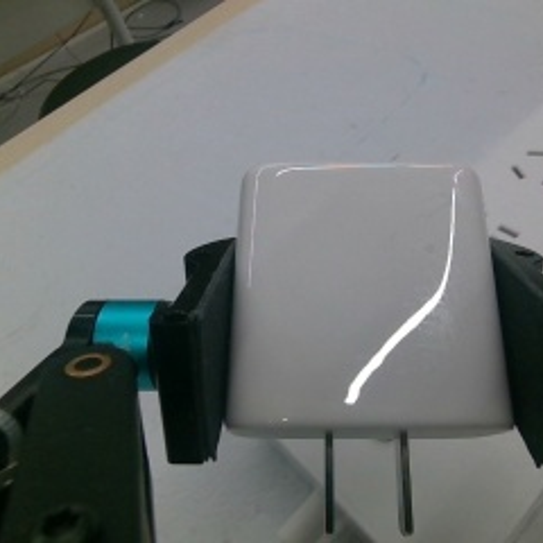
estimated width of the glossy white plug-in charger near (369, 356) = 4 centimeters
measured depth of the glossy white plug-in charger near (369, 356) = 7 centimeters
